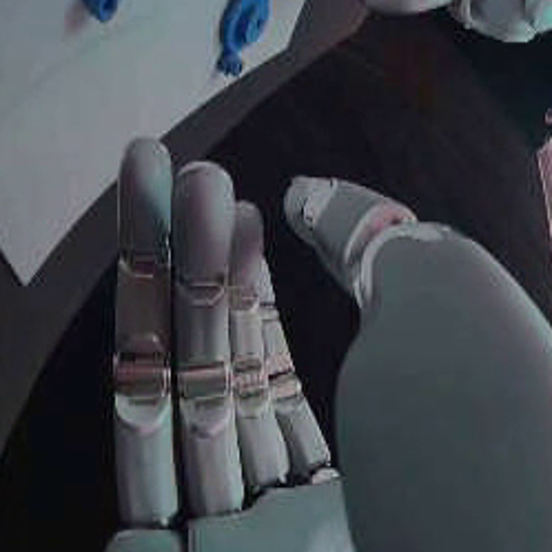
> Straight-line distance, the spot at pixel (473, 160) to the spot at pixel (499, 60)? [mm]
1299 mm
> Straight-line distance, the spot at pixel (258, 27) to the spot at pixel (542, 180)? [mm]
2697 mm
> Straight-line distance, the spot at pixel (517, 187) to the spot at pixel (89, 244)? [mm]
2226 mm
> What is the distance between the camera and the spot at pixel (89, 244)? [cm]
24.9 cm
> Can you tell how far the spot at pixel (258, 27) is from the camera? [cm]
25.1 cm
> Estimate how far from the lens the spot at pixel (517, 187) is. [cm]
152.8 cm
